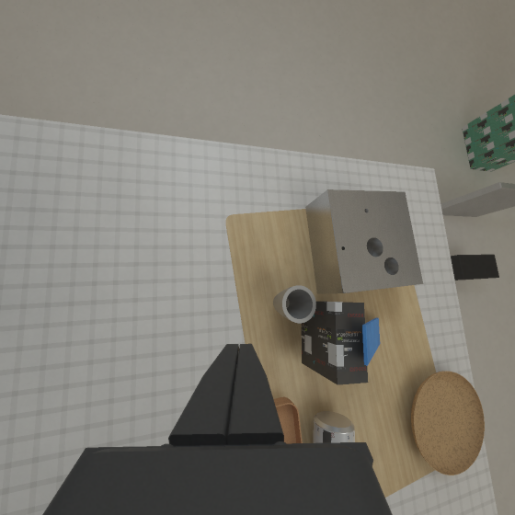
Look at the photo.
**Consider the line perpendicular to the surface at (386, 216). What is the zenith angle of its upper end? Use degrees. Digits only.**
0

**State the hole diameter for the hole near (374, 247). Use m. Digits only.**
0.028

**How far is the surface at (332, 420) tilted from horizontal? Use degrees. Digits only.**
90

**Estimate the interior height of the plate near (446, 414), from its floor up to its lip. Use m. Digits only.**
0.017

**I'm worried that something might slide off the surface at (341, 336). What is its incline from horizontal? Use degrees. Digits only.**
0

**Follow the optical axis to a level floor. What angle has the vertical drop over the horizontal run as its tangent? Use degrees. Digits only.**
72

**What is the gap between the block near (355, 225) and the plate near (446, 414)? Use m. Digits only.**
0.156

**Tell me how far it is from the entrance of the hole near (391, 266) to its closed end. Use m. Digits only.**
0.018

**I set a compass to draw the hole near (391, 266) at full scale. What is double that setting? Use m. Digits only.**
0.026

